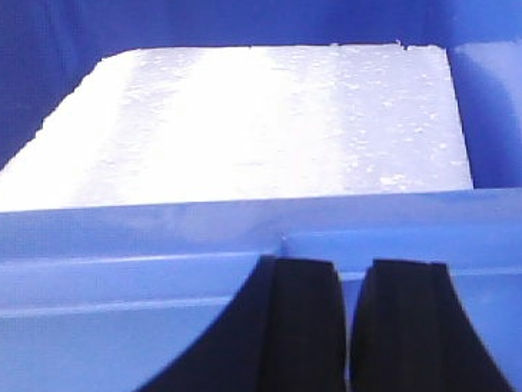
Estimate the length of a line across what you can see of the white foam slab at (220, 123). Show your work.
True size ≈ 24.1 cm
Edge pixels: (37, 132), (458, 112)
Size in pixels = sqrt((458 - 37)^2 + (132 - 112)^2) = 421 px
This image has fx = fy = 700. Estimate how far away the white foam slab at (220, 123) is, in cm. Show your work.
Distance = focal length * true size / size in pixels = 700 * 24.1 / 421 = 40.1 cm
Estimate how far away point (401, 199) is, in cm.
16.4
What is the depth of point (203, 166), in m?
0.360
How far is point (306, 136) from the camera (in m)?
0.385
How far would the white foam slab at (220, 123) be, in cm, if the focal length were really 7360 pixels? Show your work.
Distance = focal length * true size / size in pixels = 7360 * 24.1 / 421 = 421.3 cm
